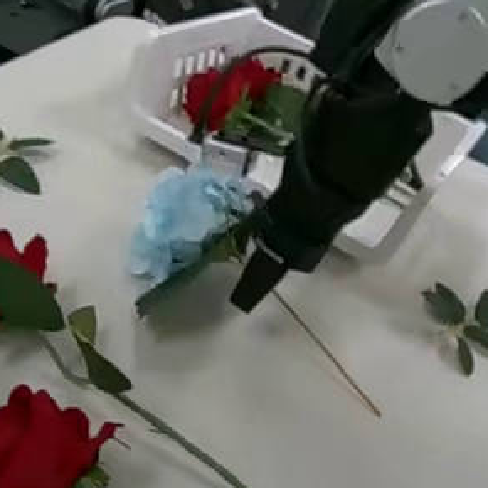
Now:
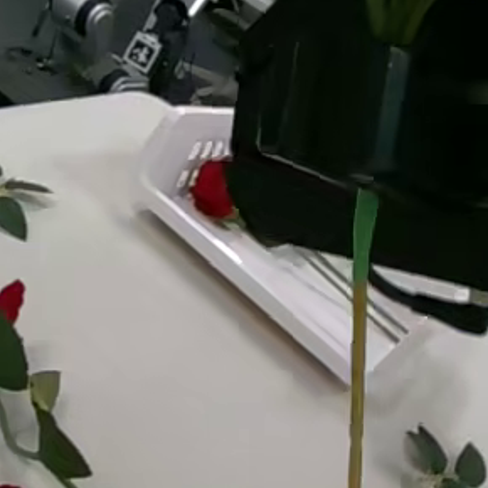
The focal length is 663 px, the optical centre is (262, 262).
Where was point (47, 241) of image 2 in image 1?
[59, 189]
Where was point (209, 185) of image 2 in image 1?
[200, 100]
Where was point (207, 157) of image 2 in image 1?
[192, 72]
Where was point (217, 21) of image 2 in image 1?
out of view
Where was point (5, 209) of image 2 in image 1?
[16, 169]
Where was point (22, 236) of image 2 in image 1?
[36, 190]
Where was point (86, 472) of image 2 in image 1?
[129, 386]
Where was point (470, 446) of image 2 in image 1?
[487, 293]
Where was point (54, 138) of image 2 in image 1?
[45, 88]
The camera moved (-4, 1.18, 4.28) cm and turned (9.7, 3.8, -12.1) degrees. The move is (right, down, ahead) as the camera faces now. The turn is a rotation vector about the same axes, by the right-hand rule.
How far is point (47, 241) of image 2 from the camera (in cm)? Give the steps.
In image 1: (59, 189)
Lens distortion: small
Corrected for the turn = (59, 189) rotated by (-9.7, -3.8, 12.1) degrees = (21, 254)
Parallax in x = 21 - 47 = -26 px
Pixels from centre = 21 - 262 = -241 px
Depth = (focal length * move right - pixels from centre * move ahead) / parallax = (663 * (-4) - (-241) * 4.28) / (-26) = (-2652 - (-1031.48)) / (-26) = -1620.52 / (-26) = 62.3 cm
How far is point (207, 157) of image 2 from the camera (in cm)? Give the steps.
In image 1: (192, 72)
Lens distortion: small
Corrected for the turn = (192, 72) rotated by (-9.7, -3.8, 12.1) degrees = (179, 173)
Parallax in x = 179 - 207 = -28 px
Pixels from centre = 179 - 262 = -83 px
Depth = (focal length * move right - pixels from centre * move ahead) / parallax = (663 * (-4) - (-83) * 4.28) / (-28) = (-2652 - (-355.24)) / (-28) = -2296.76 / (-28) = 82.0 cm
